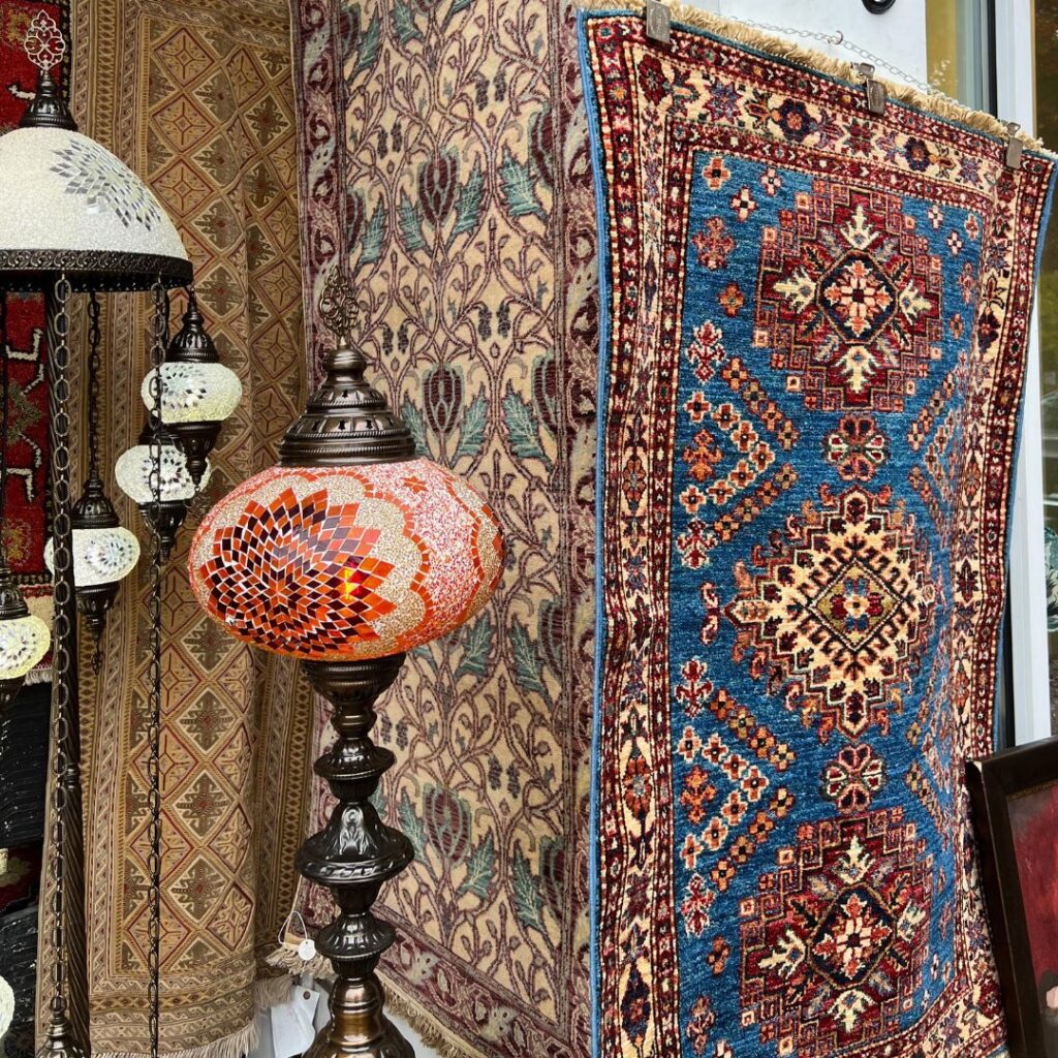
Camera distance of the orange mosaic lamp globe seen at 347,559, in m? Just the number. 1.724
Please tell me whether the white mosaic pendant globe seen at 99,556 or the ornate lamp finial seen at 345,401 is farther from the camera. white mosaic pendant globe
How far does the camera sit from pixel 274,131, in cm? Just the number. 263.9
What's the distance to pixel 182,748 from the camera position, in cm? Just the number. 252.3
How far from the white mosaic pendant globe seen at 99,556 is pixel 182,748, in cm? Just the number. 37.0
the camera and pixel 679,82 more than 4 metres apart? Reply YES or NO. NO
